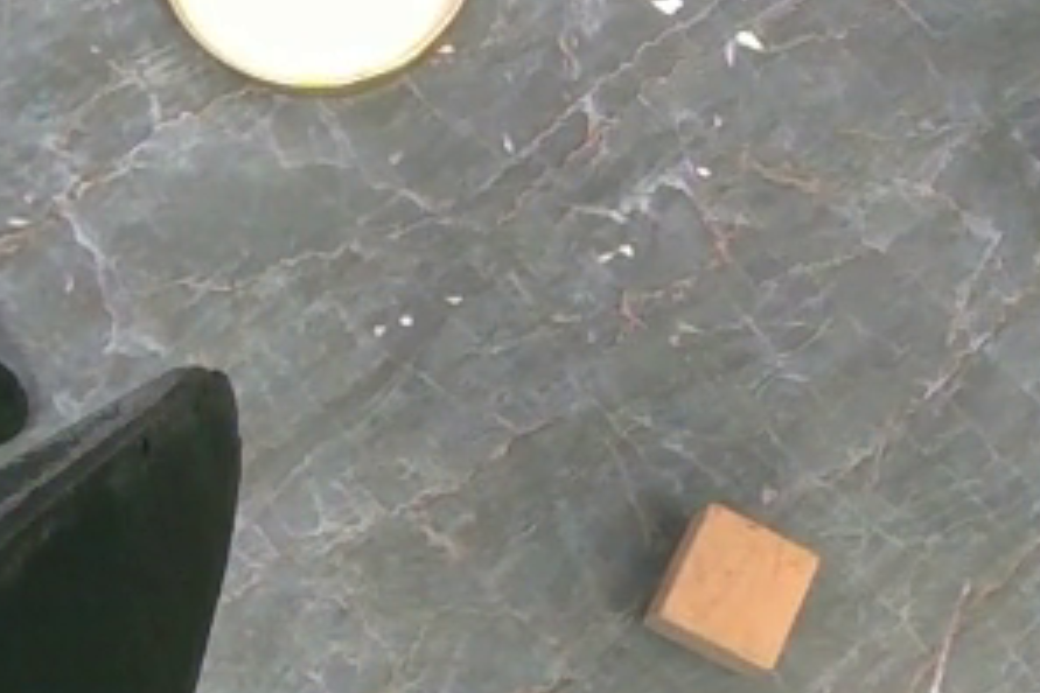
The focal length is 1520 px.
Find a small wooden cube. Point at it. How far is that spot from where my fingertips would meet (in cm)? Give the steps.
Where the fingertips would meet: at (669, 400), depth ≈ 14.9 cm
Small wooden cube: at (733, 593), depth ≈ 35.3 cm
Ahead = object depth − fingertip depth = 35.3 − 14.9 = 20.4 cm
Right of the fingertips ≈ 1.2 cm
Down from the fingertips ≈ 7.1 cm
Total distance = √(ahead² + right² + down²) = √(20.4² + 1.2² + 7.1²) = 21.6 cm
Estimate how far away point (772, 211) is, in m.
0.417
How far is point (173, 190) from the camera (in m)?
0.396
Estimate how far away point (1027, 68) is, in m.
0.443
